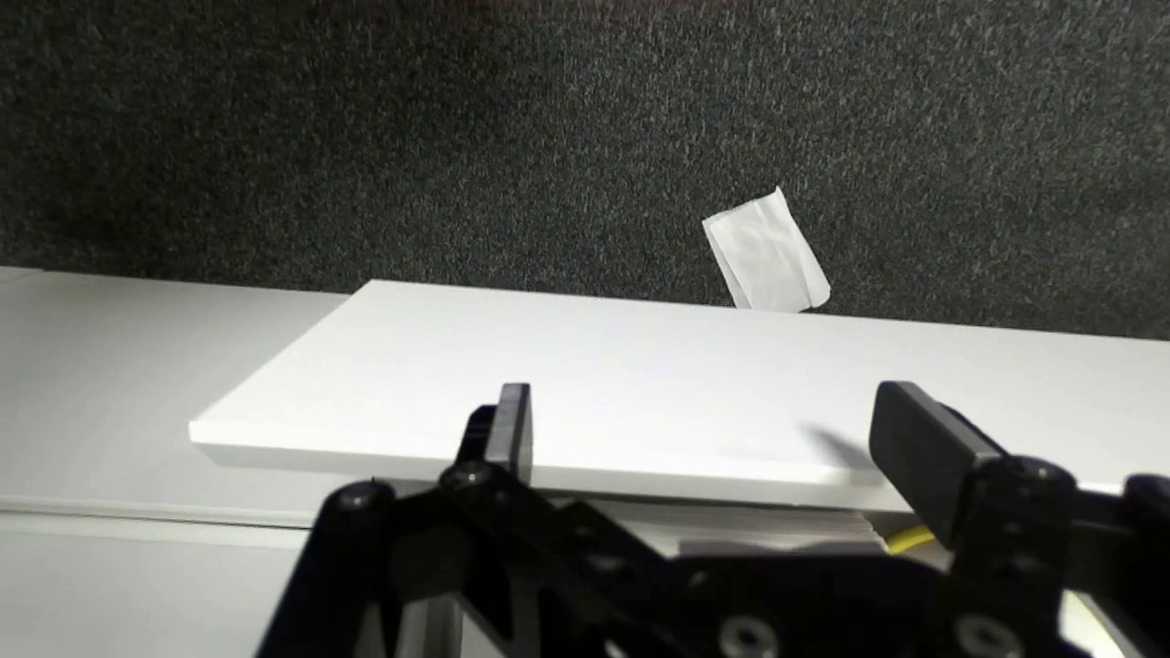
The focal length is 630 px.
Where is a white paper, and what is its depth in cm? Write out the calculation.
Position in the image: (765, 259)
Edge pixels: (725, 278), (807, 243)
Apparent span = sqrt((807 - 725)^2 + (278 - 243)^2) = 89 px
Actual span: about 13.8 cm
Depth = focal length * actual span / apparent span = 630 * 13.8 / 89 = 97.7 cm
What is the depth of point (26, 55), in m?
0.91
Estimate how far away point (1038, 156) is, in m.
0.97
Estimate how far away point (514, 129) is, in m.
0.95
